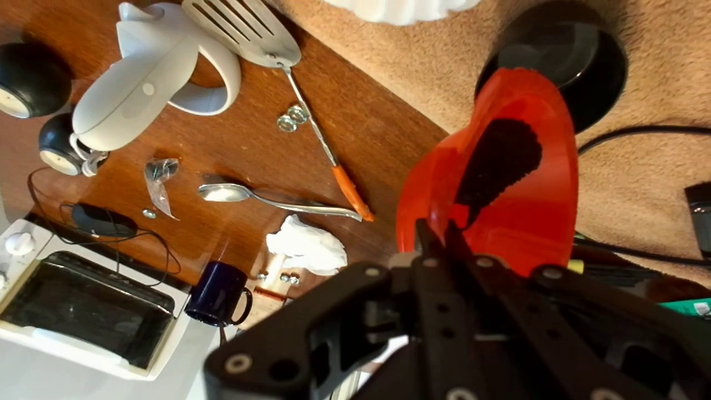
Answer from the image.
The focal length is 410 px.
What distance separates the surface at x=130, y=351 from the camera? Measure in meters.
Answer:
about 0.883 m
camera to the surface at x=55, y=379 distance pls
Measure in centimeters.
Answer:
about 148.9 cm
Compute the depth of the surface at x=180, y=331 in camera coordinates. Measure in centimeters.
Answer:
about 87.7 cm
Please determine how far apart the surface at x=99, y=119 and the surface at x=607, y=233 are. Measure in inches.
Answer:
about 17.7 in
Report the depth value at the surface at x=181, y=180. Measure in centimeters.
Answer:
about 55.7 cm
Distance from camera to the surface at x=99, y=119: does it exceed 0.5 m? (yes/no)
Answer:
no
